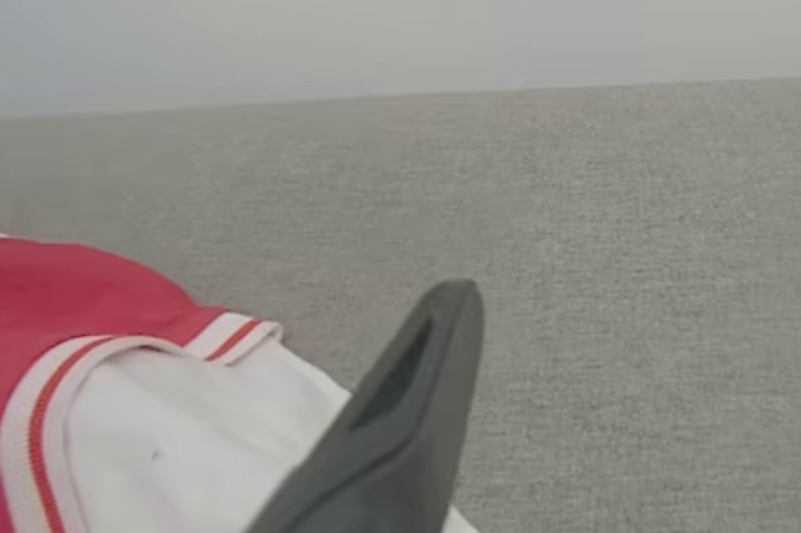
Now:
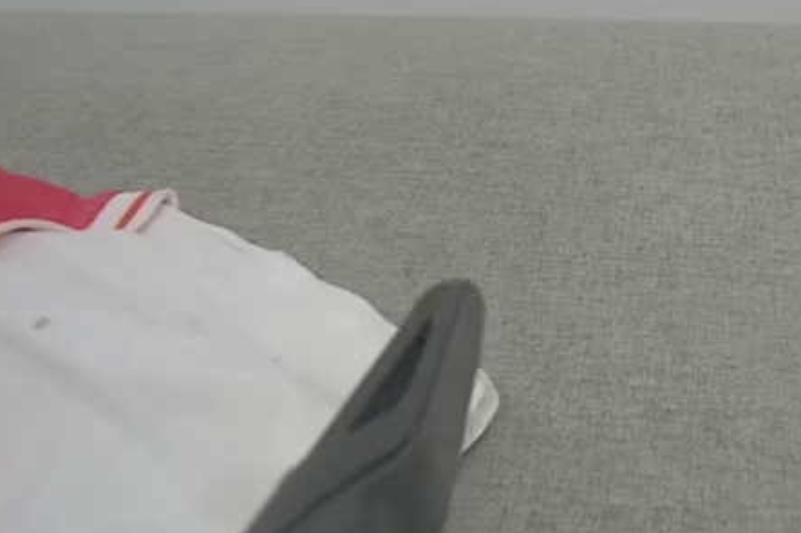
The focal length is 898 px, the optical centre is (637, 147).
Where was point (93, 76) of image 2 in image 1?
[15, 171]
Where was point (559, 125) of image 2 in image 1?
[448, 182]
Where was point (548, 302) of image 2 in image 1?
hidden
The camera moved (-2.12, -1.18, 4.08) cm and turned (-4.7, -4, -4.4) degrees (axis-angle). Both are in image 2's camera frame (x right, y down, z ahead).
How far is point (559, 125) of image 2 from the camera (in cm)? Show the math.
Same point in image 1: (448, 182)
Lens distortion: small
With the camera's turn undone = (448, 182) rotated by (4.7, 4, 4.4) degrees = (513, 96)
Parallax in x = 513 - 559 = -46 px
Pixels from centre = 513 - 637 = -124 px
Depth = (focal length * move right - pixels from centre * move ahead) / parallax = (898 * (-2.12) - (-124) * 4.08) / (-46) = (-1903.76 - (-505.92)) / (-46) = -1397.84 / (-46) = 30.4 cm
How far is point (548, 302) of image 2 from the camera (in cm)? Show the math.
Same point in image 1: hidden, so can't triangulate
Depth by eye ~ 23.1 cm
